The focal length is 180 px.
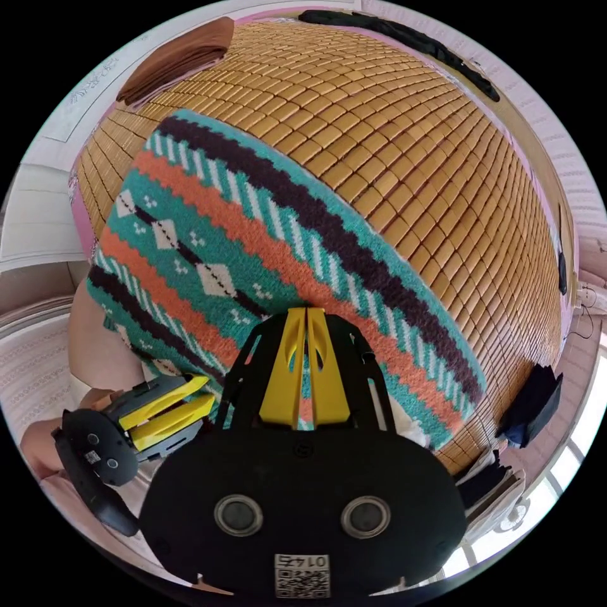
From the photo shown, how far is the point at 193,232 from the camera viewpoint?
4.89 inches

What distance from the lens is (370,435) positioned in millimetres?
46

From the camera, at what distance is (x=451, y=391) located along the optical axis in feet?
0.47

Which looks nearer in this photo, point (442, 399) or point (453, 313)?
point (442, 399)

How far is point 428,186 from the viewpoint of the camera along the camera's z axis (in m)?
0.16

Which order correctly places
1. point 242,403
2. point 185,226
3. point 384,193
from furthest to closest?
point 384,193 → point 185,226 → point 242,403

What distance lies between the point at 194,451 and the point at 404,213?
0.26m

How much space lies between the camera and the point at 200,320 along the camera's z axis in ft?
0.47

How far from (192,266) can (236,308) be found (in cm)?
5.4

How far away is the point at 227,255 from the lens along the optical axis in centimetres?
12.8

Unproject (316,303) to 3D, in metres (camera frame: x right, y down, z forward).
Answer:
(0.010, -0.005, 0.133)

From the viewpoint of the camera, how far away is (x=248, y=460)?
4.0 cm

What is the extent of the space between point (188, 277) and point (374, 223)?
0.20 metres

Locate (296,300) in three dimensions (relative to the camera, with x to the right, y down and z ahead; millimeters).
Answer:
(-5, -8, 133)

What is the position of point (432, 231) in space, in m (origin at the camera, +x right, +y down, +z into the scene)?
(0.164, -0.100, 0.176)

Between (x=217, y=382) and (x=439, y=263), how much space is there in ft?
0.97

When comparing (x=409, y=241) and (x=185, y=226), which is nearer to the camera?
(x=185, y=226)

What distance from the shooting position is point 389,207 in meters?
0.17

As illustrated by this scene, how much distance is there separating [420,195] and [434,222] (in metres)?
0.04

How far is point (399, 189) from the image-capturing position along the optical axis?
165 millimetres

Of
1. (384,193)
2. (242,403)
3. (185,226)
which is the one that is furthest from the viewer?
(384,193)

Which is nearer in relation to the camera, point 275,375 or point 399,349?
point 275,375

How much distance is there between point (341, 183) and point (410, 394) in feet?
0.78
